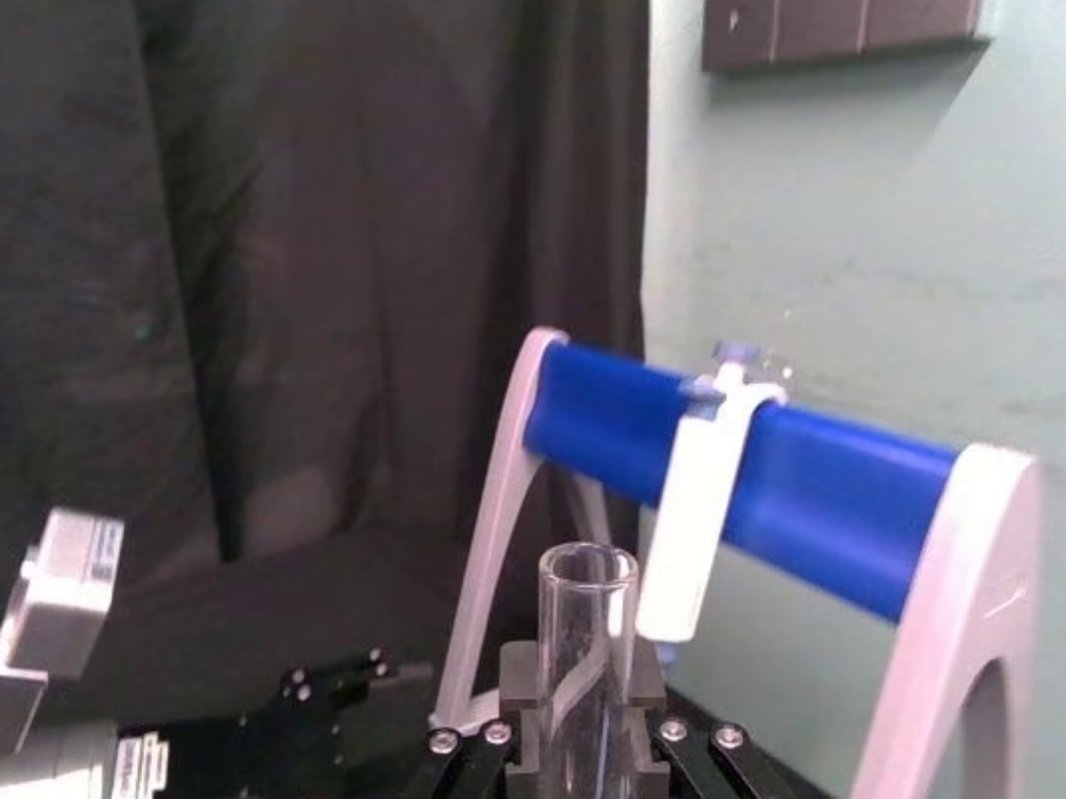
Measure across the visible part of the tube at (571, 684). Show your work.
True size ~ 1.6 cm
Edge pixels: (540, 684), (628, 685)
Size in the image = sqrt((628 - 540)**2 + (685 - 684)**2) = 88 px
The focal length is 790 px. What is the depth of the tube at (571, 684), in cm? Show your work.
Distance = focal length * true size / size in the image = 790 * 1.6 / 88 = 14.4 cm
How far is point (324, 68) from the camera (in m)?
0.704
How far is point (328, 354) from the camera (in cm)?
77.7
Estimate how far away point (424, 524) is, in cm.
85.7
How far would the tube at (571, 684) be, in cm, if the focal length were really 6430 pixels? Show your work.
Distance = focal length * true size / size in the image = 6430 * 1.6 / 88 = 116.9 cm
